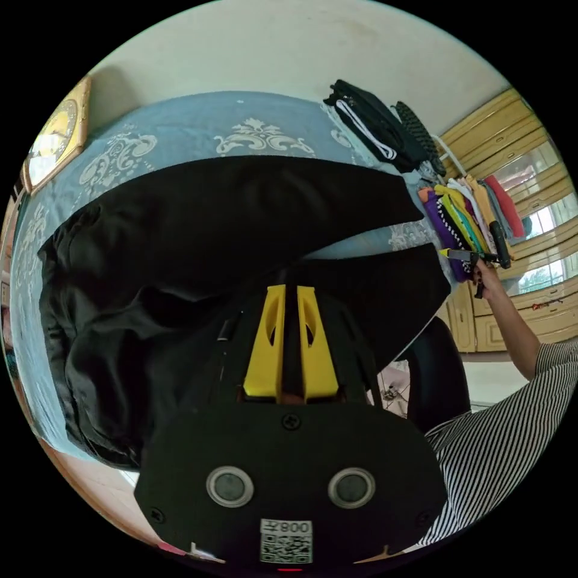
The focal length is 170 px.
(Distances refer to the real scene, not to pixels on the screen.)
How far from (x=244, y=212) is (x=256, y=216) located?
2.2 centimetres

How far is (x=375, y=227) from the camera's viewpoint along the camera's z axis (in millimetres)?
382

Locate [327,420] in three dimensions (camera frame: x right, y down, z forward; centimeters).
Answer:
(1.2, 4.3, 4.7)

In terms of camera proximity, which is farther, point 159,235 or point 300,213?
point 300,213

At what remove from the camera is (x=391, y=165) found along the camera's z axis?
1.465ft

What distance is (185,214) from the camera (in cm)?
23.0

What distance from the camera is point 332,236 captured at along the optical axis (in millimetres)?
324

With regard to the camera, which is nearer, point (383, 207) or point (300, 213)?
point (300, 213)

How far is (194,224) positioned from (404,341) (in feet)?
1.620

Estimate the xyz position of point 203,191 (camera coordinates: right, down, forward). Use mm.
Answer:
(-156, -183, 245)

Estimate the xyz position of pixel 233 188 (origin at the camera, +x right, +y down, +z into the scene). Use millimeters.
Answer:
(-107, -193, 265)

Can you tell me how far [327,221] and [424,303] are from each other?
1.175 feet

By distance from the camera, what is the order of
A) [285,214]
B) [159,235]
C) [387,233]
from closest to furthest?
[159,235]
[285,214]
[387,233]

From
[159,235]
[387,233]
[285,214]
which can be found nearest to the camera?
[159,235]

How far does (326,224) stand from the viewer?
32.0 centimetres

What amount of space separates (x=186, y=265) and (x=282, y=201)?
20.5 cm

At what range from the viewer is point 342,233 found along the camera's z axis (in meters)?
0.335

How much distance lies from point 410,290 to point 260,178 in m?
0.444

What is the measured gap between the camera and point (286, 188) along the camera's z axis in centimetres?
30.2

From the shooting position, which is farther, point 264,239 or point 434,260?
point 434,260

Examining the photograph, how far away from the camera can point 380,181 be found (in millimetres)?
425

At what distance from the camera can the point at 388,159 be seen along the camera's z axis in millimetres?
411

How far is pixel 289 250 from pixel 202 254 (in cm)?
14.2
